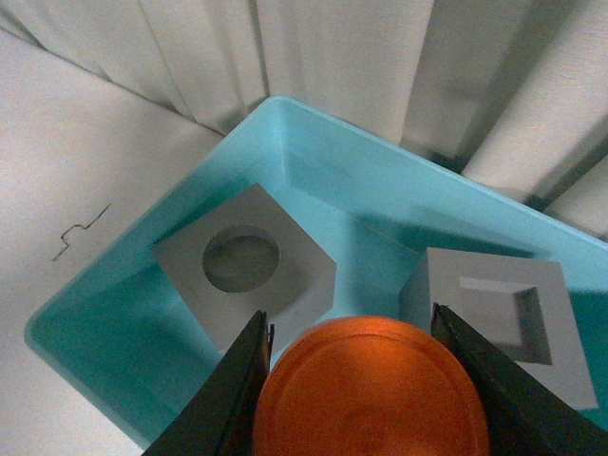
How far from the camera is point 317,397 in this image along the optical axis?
70mm

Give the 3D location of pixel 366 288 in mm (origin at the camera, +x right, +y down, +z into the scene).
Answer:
(51, 47, 316)

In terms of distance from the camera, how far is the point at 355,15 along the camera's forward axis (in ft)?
0.664

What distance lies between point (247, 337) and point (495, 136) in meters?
0.199

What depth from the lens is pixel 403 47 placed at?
0.208m

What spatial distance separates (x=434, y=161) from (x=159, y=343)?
0.250 meters

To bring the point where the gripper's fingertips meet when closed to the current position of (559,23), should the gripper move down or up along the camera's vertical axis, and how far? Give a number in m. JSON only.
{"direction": "up", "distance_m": 0.111}

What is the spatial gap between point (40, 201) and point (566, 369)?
44.5cm

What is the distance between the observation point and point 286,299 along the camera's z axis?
0.226 meters

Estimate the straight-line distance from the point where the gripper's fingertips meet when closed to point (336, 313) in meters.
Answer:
0.210

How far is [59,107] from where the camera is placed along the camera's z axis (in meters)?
0.429

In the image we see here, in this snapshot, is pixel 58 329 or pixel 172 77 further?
pixel 172 77

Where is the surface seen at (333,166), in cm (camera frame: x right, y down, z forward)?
(2.4, -5.3, 30.7)

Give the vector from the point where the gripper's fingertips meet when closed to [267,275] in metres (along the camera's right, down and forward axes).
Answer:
(-0.031, 0.004, 0.139)

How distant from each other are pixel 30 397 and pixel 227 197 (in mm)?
204

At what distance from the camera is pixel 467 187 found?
0.244m

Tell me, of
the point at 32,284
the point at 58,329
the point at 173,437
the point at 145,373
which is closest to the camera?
the point at 173,437

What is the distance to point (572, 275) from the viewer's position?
25.0cm

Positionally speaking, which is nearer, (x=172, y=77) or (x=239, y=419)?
(x=239, y=419)

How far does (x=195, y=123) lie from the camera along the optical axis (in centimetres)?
41.1

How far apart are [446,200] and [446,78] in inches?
3.19

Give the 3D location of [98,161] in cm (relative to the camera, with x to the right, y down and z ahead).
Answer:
(-21.3, -7.3, 38.8)

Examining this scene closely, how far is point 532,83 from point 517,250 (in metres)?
0.121

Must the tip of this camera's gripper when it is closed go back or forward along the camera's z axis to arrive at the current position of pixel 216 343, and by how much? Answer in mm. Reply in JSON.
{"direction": "forward", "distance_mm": 112}

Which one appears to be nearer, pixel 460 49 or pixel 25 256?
pixel 460 49

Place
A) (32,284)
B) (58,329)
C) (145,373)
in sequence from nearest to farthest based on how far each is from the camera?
(58,329) < (145,373) < (32,284)

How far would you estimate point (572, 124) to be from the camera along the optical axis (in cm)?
19.5
